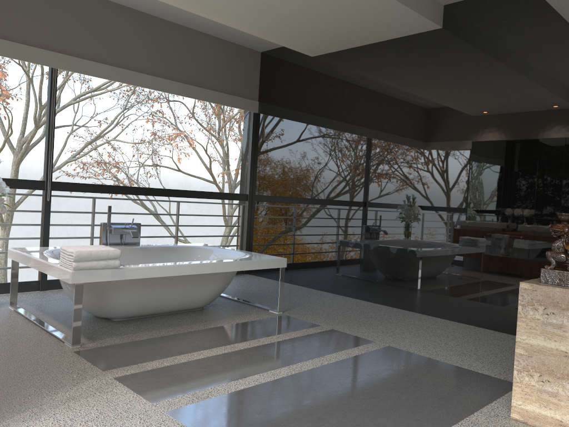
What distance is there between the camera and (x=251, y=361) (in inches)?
123

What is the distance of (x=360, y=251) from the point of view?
17.6 ft

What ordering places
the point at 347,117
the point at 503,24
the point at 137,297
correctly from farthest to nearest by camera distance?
the point at 347,117 → the point at 503,24 → the point at 137,297

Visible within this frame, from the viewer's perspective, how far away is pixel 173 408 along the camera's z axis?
238cm

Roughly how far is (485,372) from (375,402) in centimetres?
100

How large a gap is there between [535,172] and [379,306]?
6.45 ft

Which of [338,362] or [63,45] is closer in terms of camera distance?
[338,362]

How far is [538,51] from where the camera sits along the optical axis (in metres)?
4.13

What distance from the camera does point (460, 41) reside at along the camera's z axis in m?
4.62

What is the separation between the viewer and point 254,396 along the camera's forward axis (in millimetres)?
2588

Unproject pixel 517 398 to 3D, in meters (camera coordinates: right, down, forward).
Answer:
(1.17, 0.95, 2.47)

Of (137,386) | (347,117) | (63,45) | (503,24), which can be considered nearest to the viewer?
(137,386)

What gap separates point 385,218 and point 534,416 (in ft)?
9.50

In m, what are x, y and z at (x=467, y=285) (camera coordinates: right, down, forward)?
(1.67, 0.70, 4.50)

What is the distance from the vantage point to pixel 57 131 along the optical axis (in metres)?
6.28

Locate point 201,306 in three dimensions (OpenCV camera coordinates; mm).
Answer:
(-735, 873, 4389)

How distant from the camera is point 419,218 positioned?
4.87 meters

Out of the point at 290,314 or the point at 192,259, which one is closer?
the point at 290,314

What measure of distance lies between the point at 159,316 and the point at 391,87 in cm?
323

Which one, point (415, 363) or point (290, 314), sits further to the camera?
point (290, 314)

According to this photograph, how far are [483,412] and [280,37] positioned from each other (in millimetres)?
4158

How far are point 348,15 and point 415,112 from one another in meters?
1.15

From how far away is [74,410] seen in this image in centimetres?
230
